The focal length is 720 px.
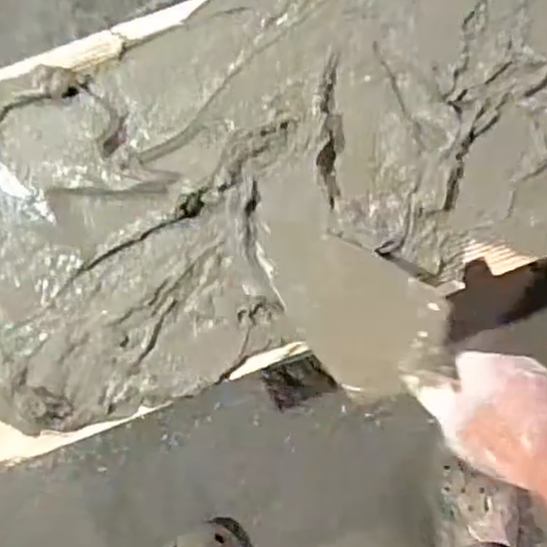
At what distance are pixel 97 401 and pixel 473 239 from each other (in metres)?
0.333

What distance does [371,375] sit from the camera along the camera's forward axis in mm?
556

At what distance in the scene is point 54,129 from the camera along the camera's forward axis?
22.10 inches

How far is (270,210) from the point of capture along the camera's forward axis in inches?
22.40

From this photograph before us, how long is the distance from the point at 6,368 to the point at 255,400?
0.438 meters

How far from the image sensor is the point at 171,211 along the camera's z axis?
0.567m

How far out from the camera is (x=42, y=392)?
56.2cm

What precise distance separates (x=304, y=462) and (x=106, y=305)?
48.8 centimetres

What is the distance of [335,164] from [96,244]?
7.86 inches

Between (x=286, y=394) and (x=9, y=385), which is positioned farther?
(x=286, y=394)

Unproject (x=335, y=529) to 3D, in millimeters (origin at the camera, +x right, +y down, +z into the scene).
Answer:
(87, 358, 984)

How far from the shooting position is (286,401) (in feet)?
3.150

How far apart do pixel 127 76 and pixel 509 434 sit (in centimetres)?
38.4

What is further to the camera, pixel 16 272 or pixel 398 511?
pixel 398 511

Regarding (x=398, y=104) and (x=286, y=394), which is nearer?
(x=398, y=104)

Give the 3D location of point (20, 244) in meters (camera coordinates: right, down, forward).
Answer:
(-0.198, -0.022, 0.571)

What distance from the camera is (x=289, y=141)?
1.867ft

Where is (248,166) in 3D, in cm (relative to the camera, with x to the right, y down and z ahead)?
(-1.9, -8.4, 56.9)

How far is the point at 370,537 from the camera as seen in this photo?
0.994 meters

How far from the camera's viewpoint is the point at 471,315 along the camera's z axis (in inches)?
36.79
